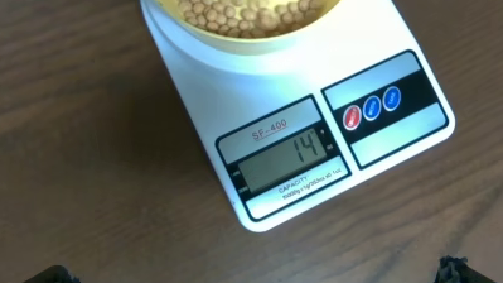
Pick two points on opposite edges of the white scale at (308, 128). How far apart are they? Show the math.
True size ~ 15.1 cm
Opposite edges: (189, 114), (397, 10)
Size in the image = sqrt((397 - 189)**2 + (114 - 10)**2) = 233 px
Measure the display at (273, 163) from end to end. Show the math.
True size ~ 5.1 cm
Opposite edges: (245, 178), (320, 141)
Size in the image = sqrt((320 - 245)**2 + (178 - 141)**2) = 84 px
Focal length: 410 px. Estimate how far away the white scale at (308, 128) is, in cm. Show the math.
Distance = focal length * true size / size in the image = 410 * 15.1 / 233 = 26.6 cm
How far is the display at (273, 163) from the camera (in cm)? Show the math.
Distance = focal length * true size / size in the image = 410 * 5.1 / 84 = 24.9 cm
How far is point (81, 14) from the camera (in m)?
0.28
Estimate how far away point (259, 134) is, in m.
0.25
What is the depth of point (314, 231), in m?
0.26
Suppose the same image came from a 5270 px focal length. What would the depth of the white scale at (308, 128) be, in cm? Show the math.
Distance = focal length * true size / size in the image = 5270 * 15.1 / 233 = 341.5 cm
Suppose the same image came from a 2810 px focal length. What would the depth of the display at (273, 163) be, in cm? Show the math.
Distance = focal length * true size / size in the image = 2810 * 5.1 / 84 = 170.6 cm
